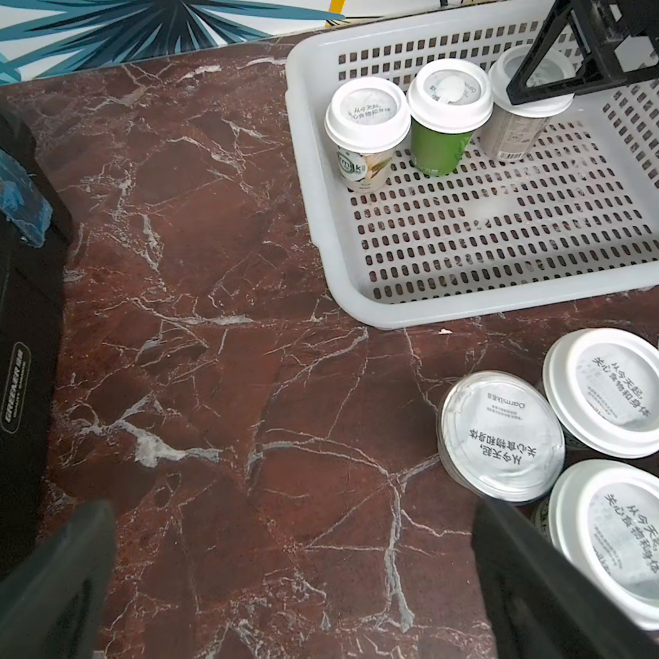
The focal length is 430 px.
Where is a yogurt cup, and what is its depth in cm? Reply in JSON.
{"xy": [366, 119], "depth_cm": 36.4}
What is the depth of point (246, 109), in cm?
49.9
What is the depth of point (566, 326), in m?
0.352
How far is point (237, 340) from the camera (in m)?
0.366
